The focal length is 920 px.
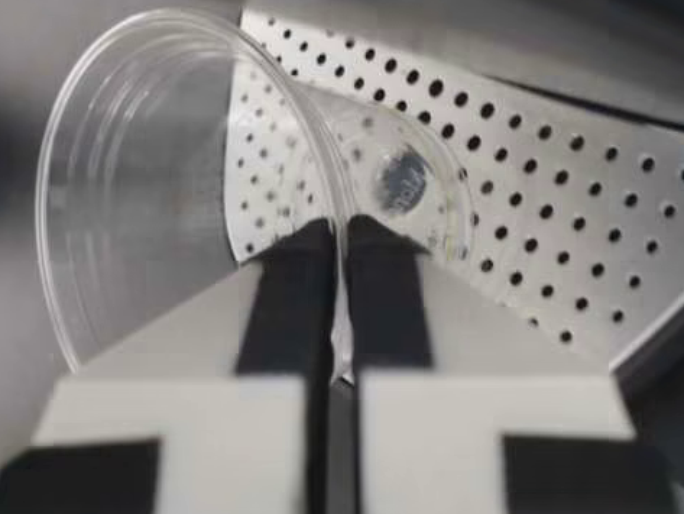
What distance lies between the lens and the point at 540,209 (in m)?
0.23

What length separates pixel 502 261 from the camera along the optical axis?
236 millimetres

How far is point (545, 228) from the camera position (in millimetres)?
226

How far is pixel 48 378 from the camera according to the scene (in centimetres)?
41.3

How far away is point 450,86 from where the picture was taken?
25.8 cm

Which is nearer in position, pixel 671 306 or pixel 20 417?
pixel 671 306

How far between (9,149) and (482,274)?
305 mm

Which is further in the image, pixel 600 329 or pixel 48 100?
pixel 48 100

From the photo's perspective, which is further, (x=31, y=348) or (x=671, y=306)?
(x=31, y=348)

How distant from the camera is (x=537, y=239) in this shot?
0.752 feet

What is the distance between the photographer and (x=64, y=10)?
0.44 meters

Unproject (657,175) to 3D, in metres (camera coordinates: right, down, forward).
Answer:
(0.071, -0.018, 0.207)

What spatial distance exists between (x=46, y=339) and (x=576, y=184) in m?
0.28

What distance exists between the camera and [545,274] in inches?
8.84

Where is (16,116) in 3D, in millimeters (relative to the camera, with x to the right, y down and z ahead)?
(-164, -71, 460)

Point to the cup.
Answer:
(158, 180)

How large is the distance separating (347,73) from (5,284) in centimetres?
24.4
